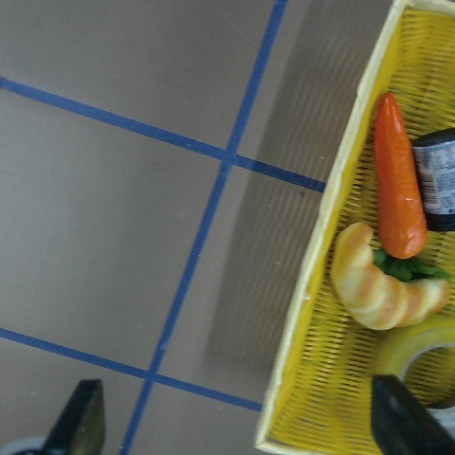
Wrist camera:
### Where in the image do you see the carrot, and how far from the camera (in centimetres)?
[398, 185], 37.3 cm

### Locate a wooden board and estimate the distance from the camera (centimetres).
I can't tell, because I don't see any wooden board.

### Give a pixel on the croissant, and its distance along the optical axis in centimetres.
[371, 285], 38.6 cm

